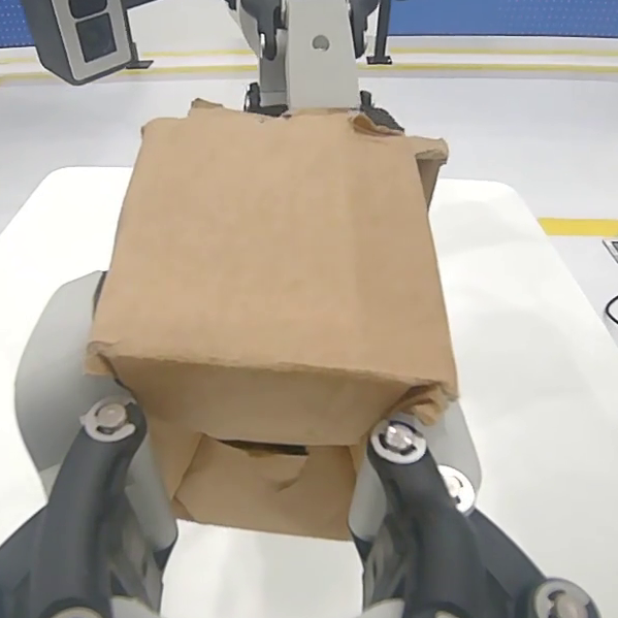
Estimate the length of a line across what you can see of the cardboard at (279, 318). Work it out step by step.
Real span ≈ 6.6 cm
Edges: (99, 298), (449, 337)
Apparent span = √((449 - 99)² + (337 - 298)²) = 352 px
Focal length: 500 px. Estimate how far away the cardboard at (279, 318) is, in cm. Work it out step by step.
Distance from the camera = focal length · real span / apparent span = 500 · 6.6 / 352 = 9.4 cm
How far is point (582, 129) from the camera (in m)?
2.093
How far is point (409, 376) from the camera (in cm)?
8.6
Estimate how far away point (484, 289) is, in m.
0.464
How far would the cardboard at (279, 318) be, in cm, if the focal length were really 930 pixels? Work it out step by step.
Distance from the camera = focal length · real span / apparent span = 930 · 6.6 / 352 = 17.4 cm
